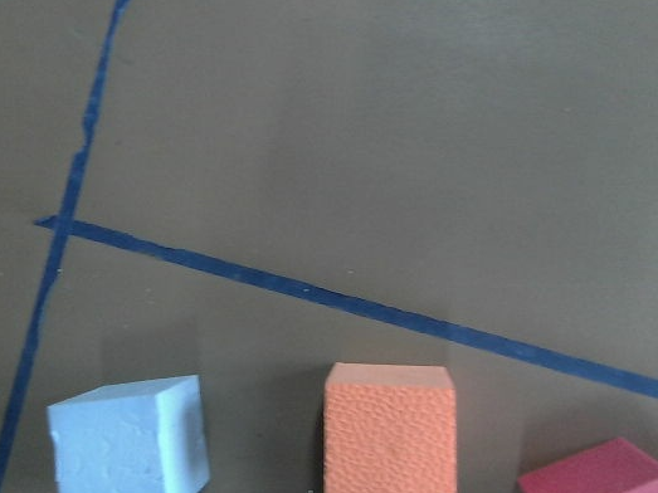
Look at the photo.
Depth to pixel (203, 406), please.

34.1 centimeters.

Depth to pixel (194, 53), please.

34.9 centimeters.

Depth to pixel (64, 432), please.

28.6 centimeters.

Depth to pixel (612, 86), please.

32.1 centimeters.

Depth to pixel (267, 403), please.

33.7 centimeters.

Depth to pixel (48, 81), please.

35.9 centimeters.

